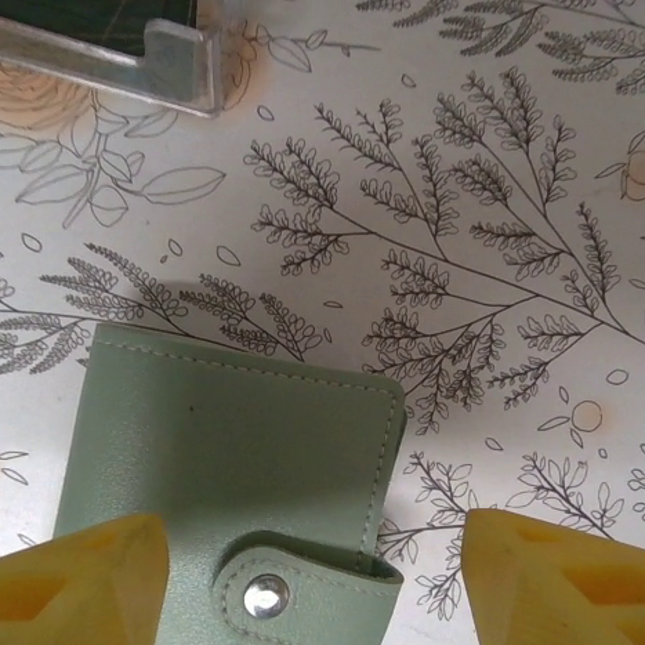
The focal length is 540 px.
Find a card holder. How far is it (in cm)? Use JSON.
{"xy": [229, 449], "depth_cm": 11.3}
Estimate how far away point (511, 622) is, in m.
0.07
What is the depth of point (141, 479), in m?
0.11
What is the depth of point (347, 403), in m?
0.12
